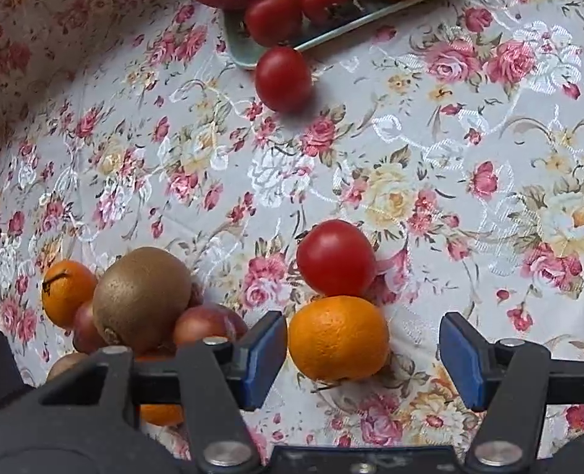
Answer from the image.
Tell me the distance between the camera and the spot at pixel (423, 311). 19.3 cm or so.
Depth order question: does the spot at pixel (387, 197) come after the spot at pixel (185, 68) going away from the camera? No
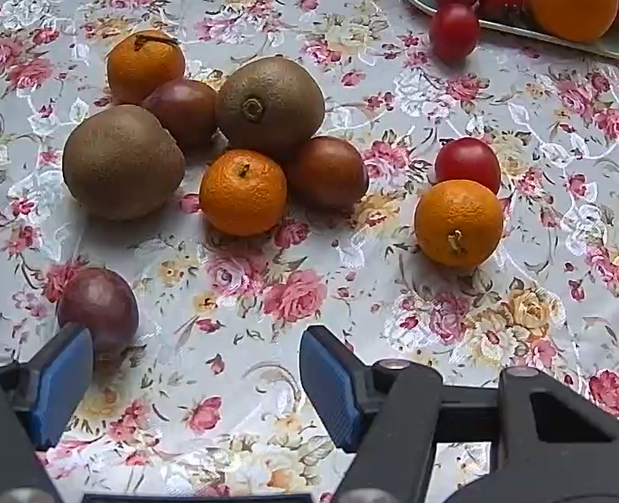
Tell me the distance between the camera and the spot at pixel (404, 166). 30.1 cm or so.
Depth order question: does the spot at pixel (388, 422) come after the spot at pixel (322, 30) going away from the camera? No
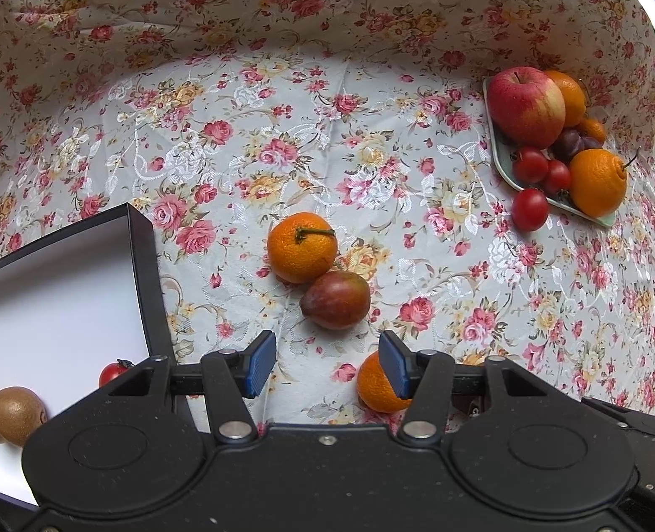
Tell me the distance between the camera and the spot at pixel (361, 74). 24.5 cm or so.
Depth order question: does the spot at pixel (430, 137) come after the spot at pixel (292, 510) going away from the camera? Yes
